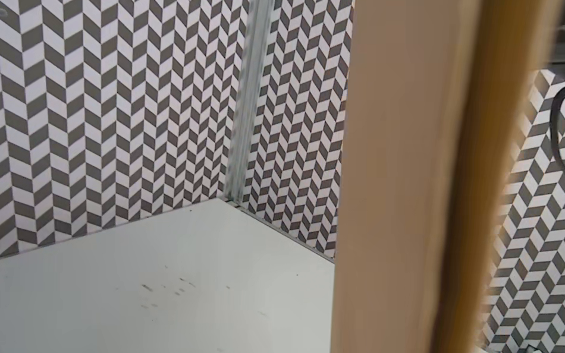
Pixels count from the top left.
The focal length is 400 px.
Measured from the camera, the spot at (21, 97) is 59.6 centimeters away.
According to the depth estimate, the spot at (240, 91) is 88.4 centimeters from the camera.
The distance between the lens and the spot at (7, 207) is 62.2 centimeters.
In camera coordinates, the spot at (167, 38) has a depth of 72.6 centimeters.
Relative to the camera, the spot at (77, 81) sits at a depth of 63.9 centimeters.
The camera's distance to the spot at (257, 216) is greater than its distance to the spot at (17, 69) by 34.6 centimeters.
